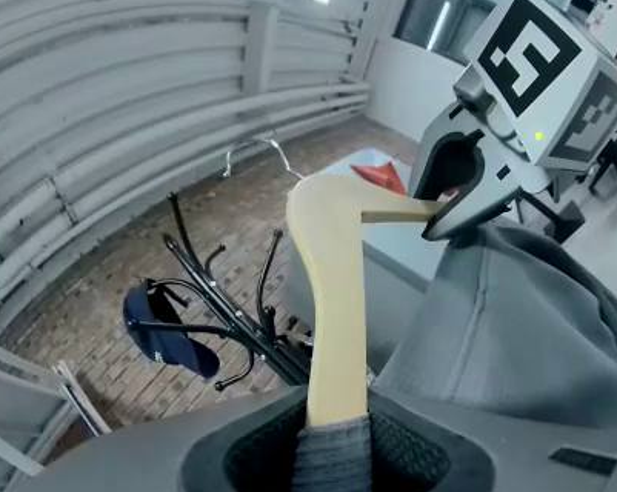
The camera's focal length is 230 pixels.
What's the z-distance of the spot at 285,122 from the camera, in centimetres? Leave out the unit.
198.3
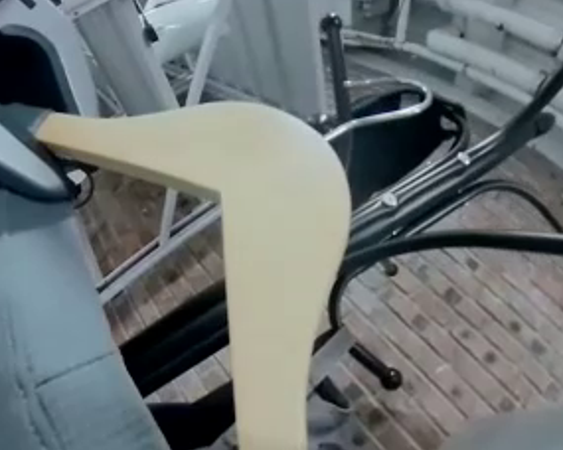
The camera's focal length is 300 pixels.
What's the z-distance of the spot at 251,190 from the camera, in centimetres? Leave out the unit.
11.1
